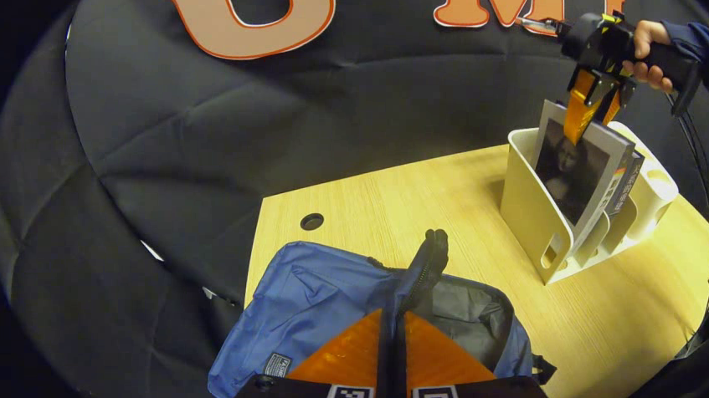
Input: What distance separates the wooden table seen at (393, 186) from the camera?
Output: Approx. 66 cm.
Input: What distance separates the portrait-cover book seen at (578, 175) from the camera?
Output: Approx. 28 cm.
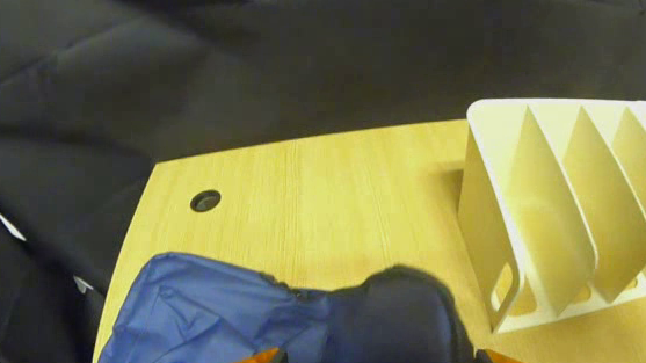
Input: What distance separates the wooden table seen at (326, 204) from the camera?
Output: Approx. 60 cm.
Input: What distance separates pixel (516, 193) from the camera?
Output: Approx. 51 cm.
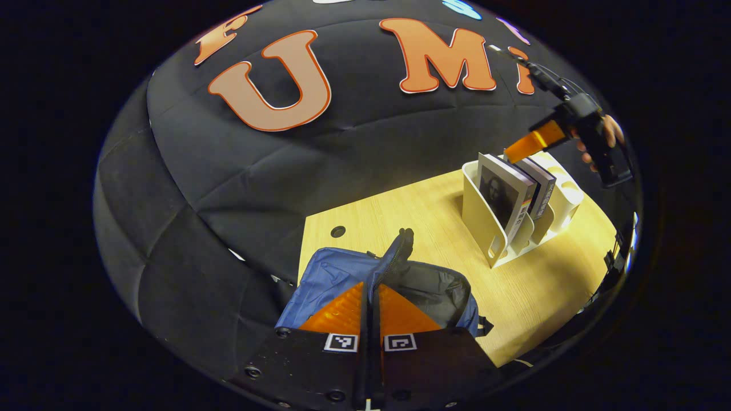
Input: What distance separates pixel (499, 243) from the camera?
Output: Approx. 32 cm.
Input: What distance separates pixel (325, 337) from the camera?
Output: Approx. 6 cm.
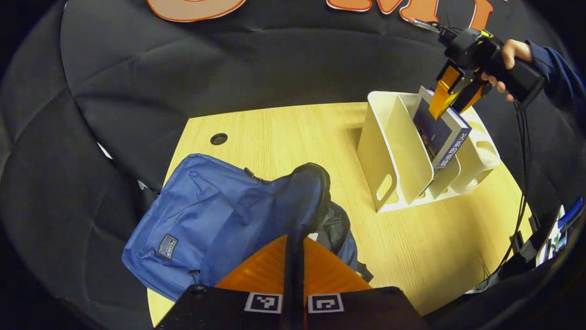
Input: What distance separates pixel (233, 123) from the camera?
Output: Approx. 67 cm.
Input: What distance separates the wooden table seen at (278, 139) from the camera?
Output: Approx. 61 cm.
